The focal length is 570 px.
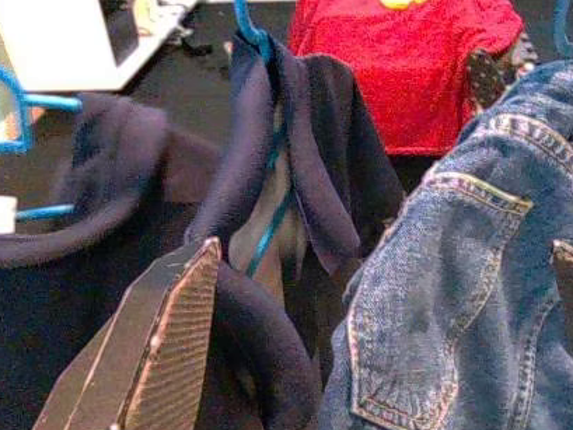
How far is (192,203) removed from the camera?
314 mm

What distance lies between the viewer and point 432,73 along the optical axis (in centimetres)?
123.0

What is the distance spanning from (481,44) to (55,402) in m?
1.285

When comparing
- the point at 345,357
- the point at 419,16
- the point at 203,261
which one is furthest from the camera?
the point at 419,16

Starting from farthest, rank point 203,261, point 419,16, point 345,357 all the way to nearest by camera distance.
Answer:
point 419,16
point 345,357
point 203,261

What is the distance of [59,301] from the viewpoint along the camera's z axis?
0.281 meters

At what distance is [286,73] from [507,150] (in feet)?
0.399

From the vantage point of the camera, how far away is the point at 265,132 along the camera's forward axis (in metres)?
0.283

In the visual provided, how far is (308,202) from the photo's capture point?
11.77 inches

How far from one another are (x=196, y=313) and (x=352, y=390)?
0.468ft

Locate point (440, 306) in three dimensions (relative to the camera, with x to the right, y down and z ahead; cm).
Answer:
(6.6, 3.9, 24.4)

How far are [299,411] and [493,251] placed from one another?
0.122 meters

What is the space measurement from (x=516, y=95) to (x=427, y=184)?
0.062m

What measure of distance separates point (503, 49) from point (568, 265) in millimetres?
1281

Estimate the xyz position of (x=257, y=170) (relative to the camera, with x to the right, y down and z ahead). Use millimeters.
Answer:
(-14, -22, 274)

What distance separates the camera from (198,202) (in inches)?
12.40

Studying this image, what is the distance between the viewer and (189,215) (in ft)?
1.027

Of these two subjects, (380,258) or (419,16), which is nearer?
(380,258)

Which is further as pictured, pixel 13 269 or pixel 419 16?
pixel 419 16

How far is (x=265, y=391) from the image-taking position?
0.919 ft

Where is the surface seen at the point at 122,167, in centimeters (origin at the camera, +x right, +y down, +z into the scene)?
(-7.9, -2.4, 28.2)

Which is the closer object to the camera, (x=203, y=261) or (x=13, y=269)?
(x=203, y=261)

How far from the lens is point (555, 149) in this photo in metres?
0.241
